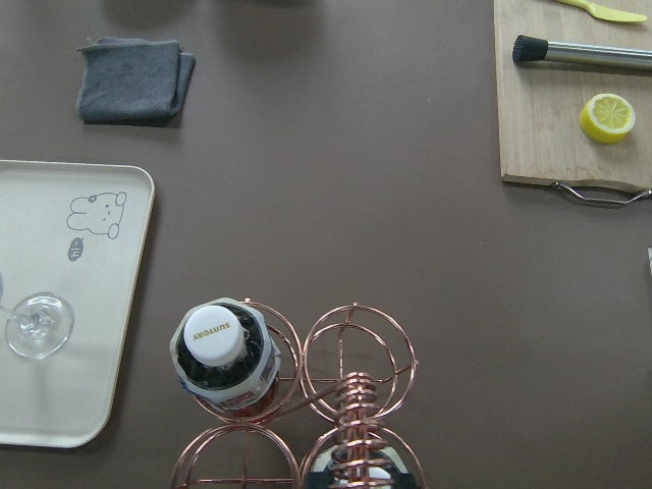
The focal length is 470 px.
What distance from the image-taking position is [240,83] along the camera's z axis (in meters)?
0.62

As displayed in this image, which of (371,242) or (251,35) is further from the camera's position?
(251,35)

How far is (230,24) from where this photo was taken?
0.66 metres

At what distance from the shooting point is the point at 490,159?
1.921ft

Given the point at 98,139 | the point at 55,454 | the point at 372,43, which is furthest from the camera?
the point at 372,43

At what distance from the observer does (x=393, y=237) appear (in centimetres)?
54.6

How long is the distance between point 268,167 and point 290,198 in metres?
0.05

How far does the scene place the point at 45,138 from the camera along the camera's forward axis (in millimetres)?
587

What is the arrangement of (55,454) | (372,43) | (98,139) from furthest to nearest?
(372,43), (98,139), (55,454)

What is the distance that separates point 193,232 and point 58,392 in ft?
0.70

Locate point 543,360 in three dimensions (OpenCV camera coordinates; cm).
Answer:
(22.8, 11.9, 49.8)

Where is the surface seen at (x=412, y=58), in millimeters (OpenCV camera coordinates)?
(116, -255, 641)

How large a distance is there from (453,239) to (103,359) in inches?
15.79

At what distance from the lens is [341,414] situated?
1.195 feet

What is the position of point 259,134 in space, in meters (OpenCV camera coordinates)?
(-0.084, -0.141, 0.594)

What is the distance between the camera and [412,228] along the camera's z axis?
0.55 m

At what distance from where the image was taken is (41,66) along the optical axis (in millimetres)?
628

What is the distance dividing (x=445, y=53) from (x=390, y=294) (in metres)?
0.35

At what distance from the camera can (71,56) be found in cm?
63.4

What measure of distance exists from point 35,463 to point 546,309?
1.782ft

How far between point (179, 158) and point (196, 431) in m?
0.32

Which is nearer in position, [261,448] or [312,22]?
[261,448]
